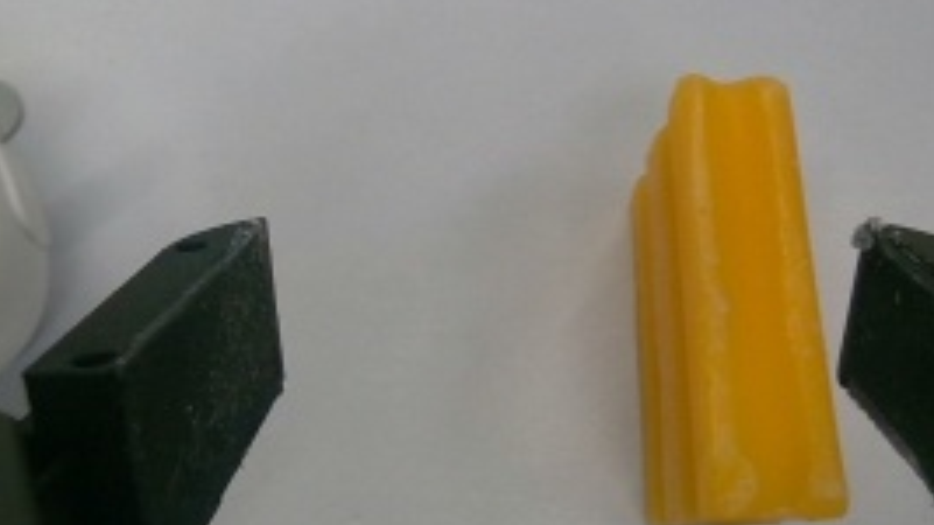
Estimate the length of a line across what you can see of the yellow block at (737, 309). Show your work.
True size: about 10.4 cm
Opposite edges: (727, 83), (747, 524)
Size in pixels = sqrt((747 - 727)^2 + (524 - 83)^2) = 441 px
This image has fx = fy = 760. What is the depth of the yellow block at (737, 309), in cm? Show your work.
Distance = focal length * true size / size in pixels = 760 * 10.4 / 441 = 17.9 cm
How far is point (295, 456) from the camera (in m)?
0.221
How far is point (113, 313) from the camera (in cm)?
8.0
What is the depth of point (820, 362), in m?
0.165
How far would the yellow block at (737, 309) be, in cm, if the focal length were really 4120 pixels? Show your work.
Distance = focal length * true size / size in pixels = 4120 * 10.4 / 441 = 97.2 cm
